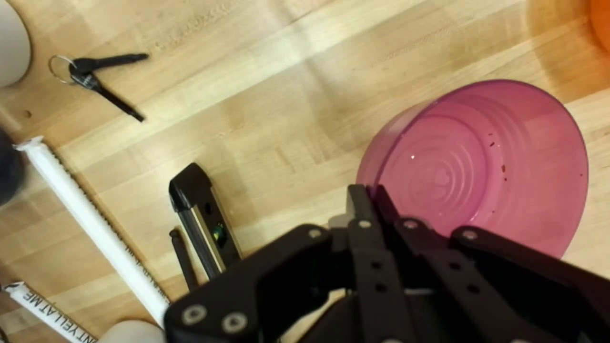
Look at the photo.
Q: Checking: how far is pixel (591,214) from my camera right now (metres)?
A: Roughly 0.274 metres from the viewpoint.
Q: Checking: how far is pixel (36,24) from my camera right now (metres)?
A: Roughly 0.281 metres from the viewpoint.
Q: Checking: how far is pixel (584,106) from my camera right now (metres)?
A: Roughly 0.248 metres from the viewpoint.
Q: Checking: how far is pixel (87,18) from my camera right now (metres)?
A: Roughly 0.273 metres from the viewpoint.
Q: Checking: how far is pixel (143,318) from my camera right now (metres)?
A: Roughly 0.387 metres from the viewpoint.
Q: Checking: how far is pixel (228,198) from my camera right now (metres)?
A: Roughly 0.316 metres from the viewpoint.
